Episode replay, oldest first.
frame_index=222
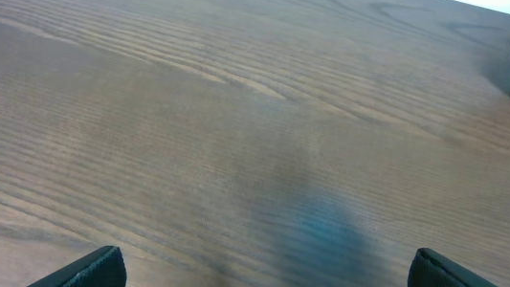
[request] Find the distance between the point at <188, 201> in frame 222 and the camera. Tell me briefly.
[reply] Roughly 9.0 inches from the viewpoint.
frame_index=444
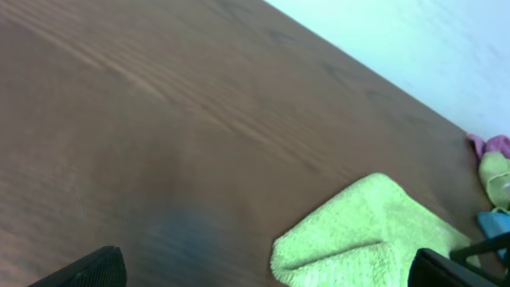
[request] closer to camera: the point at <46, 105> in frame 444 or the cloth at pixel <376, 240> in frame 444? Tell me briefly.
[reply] I'd say the point at <46, 105> in frame 444.
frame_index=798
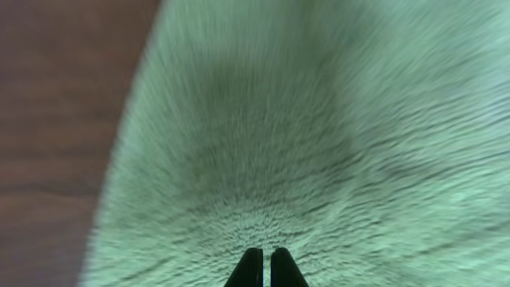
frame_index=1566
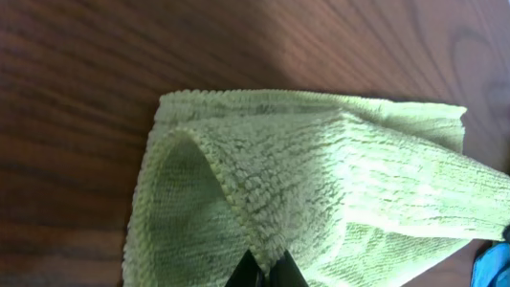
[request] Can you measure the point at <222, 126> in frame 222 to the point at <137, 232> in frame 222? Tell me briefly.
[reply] My estimate is 4.5 inches.
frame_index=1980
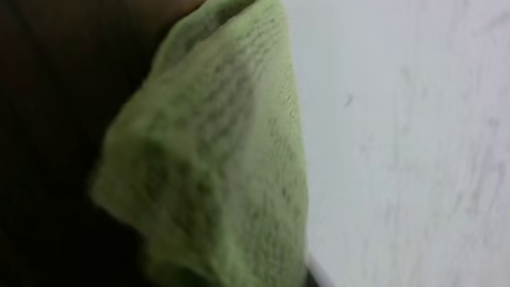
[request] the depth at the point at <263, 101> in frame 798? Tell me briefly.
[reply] Roughly 5.5 inches from the viewpoint.
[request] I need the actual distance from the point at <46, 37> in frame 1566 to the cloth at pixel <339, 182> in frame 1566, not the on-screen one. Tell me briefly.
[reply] Roughly 4.5 inches.
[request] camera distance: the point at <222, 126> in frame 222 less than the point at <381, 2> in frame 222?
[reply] Yes.
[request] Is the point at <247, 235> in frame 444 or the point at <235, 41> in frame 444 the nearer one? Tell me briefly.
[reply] I'd say the point at <247, 235> in frame 444.
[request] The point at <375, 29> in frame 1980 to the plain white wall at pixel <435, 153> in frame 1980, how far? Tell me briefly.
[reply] Around 4.0 inches, point to point.
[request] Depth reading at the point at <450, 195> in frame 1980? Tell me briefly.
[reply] 9.3 inches, roughly.
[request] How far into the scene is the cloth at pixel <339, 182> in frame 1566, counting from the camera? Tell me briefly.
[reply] Depth: 5.3 inches.
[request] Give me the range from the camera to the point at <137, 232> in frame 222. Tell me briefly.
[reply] 8.3 inches from the camera.
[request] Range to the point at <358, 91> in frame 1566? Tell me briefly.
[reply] About 7.1 inches from the camera.
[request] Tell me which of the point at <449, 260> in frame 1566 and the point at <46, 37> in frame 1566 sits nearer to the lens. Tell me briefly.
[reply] Going with the point at <46, 37> in frame 1566.
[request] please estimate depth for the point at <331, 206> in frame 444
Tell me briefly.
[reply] Its depth is about 12.8 inches.
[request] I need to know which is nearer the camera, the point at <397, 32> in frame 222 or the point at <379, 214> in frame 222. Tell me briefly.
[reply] Going with the point at <379, 214> in frame 222.
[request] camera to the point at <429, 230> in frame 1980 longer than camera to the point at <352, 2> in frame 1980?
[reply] Yes.
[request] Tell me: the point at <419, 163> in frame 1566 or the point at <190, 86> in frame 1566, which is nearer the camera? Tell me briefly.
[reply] The point at <190, 86> in frame 1566 is closer to the camera.
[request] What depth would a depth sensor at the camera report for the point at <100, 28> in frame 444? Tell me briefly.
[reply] I'd say 12.5 inches.
